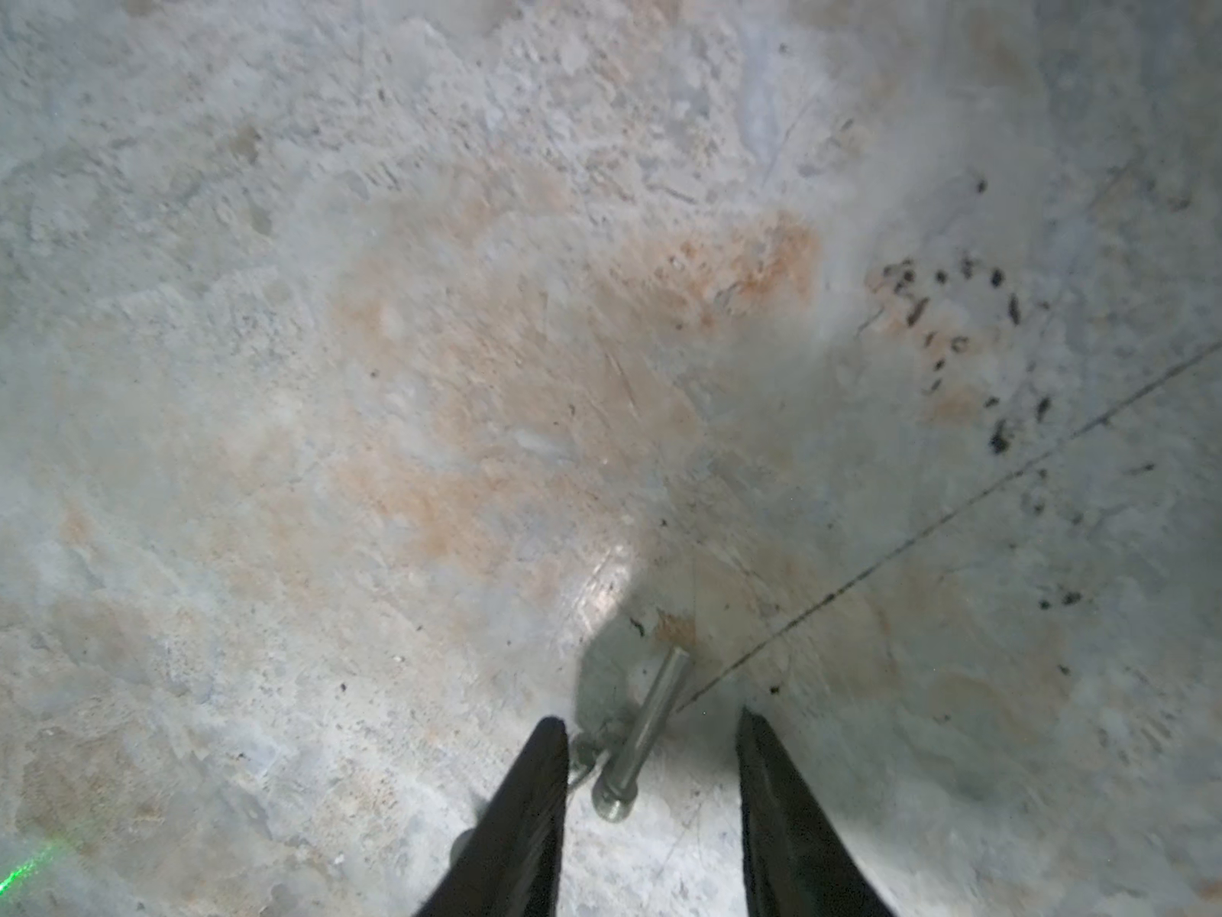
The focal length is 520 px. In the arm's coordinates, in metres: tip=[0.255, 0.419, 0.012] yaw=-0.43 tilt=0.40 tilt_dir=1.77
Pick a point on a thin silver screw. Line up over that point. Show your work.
Thin silver screw: at (640, 734)
Where the gripper would land: (646, 726)
Offset right in the picture ≈ -0.001 m
Offset up in the picture ≈ -0.002 m
Picture right, in the arm's axes = (cos(yaw), sin(yaw)) = (cos(-0.43), sin(-0.43)) = (0.909, -0.417)
Picture up, in the arm's axes = (-sin(yaw), cos(yaw)) = (0.417, 0.909)
Move = offset right × picture right + offset up × picture up = -0.001 × (0.909, -0.417) + (-0.002) × (0.417, 0.909) = (-0.002, -0.001) m
Goal = tip + move = (0.255, 0.419) + (-0.002, -0.001) = (0.253, 0.418) m
Distance to move = √((-0.002)² + (-0.001)²) = 0.002 m
Lined up before the move (within 0.02 m)? 0.002 < 0.02, so yes
